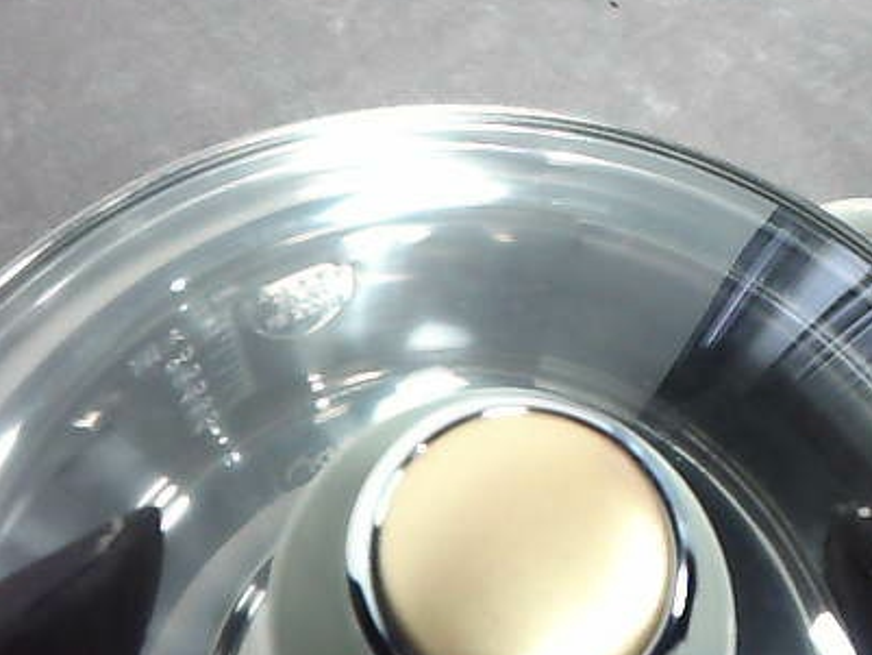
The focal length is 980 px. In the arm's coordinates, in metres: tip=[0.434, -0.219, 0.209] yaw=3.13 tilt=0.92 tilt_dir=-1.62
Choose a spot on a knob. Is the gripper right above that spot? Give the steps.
Knob: at (525, 625)
Where the gripper would land: (497, 536)
Error right in the picture ≈ 0.004 m
Error up in the picture ≈ -0.012 m
Picture right, in the arm's axes = (cos(yaw), sin(yaw)) = (cos(3.13), sin(3.13)) = (-1.000, 0.012)
Picture up, in the arm's axes = (-sin(yaw), cos(yaw)) = (-0.012, -1.000)
Move = error right * picture right + error up * picture up = 0.004 * (-1.000, 0.012) + (-0.012) * (-0.012, -1.000) = (-0.004, 0.012) m
Goal = tip + move = (0.434, -0.219) + (-0.004, 0.012) = (0.430, -0.207) m
Length of the move = sqrt((-0.004)^2 + 0.012^2) = 0.013 m
Lined up (within 0.02 m)? 0.013 < 0.02, so yes
